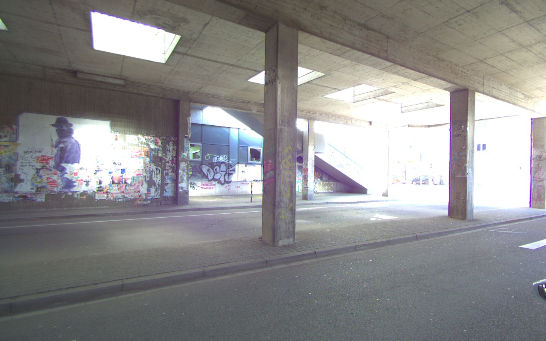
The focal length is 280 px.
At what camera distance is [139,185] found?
38.1 feet

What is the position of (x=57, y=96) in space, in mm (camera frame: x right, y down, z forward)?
(-7897, -2659, 10152)

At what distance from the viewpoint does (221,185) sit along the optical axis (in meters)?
17.1

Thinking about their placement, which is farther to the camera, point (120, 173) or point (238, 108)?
point (238, 108)

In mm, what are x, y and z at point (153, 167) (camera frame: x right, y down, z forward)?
(-5172, -212, 11878)

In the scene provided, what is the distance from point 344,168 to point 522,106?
1019 centimetres

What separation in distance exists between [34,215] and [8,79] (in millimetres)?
4593

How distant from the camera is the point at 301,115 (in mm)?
15712

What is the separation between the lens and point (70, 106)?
10365 millimetres

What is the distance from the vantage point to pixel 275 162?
5.21 m

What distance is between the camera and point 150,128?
11.8 meters

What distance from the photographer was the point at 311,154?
18910mm

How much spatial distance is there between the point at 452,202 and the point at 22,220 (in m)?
13.3

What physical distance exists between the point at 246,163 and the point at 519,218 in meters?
13.4

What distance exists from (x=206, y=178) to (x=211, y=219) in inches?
327

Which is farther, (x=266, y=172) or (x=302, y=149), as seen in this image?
(x=302, y=149)

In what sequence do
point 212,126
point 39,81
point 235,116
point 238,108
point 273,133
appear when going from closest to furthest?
point 273,133
point 39,81
point 238,108
point 235,116
point 212,126

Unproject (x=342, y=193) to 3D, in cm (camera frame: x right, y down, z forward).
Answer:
(463, 137, 1931)

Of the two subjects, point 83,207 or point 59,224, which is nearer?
point 59,224

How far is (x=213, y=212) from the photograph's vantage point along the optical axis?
10.2m

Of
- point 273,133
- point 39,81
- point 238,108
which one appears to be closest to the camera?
point 273,133

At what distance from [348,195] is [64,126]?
14712mm

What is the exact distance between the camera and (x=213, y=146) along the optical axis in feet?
55.1
